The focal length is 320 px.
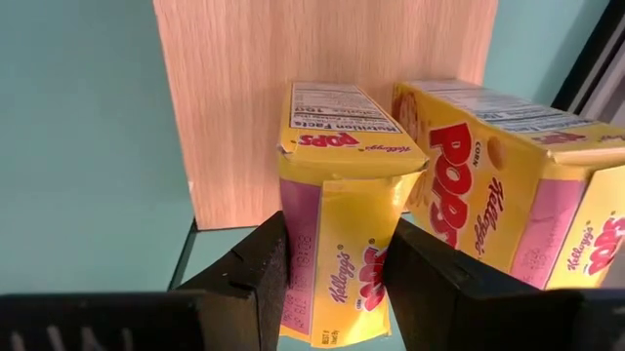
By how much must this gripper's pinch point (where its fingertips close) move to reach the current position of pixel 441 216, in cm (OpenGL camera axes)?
(5.3, -0.3, -4.9)

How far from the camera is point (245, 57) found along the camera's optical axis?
18.3 centimetres

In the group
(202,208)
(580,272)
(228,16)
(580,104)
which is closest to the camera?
(580,272)

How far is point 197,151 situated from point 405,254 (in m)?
0.159

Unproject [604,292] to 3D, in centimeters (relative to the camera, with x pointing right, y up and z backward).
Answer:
(3.4, -1.4, -3.7)

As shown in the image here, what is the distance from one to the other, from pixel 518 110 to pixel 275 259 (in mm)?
122

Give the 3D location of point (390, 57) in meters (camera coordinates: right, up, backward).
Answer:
(0.047, 0.071, -0.195)

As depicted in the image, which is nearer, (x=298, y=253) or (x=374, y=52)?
(x=298, y=253)

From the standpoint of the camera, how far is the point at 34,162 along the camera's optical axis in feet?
0.749

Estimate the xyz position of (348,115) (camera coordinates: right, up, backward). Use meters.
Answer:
(0.014, 0.023, -0.128)

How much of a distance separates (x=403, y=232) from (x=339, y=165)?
25 millimetres

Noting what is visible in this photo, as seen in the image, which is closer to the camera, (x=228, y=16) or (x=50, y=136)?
(x=228, y=16)

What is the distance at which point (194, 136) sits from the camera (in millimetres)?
199

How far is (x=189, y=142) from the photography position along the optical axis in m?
0.200

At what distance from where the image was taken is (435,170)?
0.526 feet

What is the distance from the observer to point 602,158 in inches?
3.92

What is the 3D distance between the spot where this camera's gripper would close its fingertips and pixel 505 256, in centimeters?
6.1

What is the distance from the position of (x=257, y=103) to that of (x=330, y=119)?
0.088 m

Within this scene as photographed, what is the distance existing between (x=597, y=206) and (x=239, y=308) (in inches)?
4.71

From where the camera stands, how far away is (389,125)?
11.8cm

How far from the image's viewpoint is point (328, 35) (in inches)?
7.28

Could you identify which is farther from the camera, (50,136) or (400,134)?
(50,136)

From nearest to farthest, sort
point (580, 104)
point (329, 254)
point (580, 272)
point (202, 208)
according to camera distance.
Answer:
point (329, 254)
point (580, 272)
point (202, 208)
point (580, 104)

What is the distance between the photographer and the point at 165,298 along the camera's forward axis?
36 millimetres

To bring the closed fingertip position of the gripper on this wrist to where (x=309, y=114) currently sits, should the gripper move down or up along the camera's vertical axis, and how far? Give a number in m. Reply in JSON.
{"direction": "up", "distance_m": 0.041}

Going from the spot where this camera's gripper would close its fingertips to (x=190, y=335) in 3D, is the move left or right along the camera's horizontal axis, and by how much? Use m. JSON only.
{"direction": "left", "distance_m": 0.025}

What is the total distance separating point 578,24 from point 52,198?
423 millimetres
